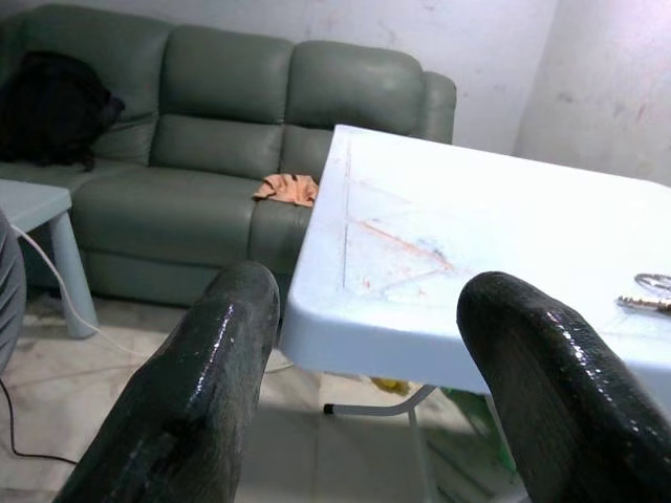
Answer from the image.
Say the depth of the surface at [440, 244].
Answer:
Maybe 412 mm.
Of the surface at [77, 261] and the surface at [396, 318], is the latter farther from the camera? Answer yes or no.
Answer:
no
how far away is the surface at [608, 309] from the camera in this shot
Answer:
Estimated at 339 mm.
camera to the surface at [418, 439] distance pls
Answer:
Looks like 1064 mm.
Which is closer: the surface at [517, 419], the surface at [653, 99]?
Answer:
The nearer one is the surface at [517, 419].
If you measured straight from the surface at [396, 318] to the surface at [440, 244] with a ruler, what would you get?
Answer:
My estimate is 156 mm.
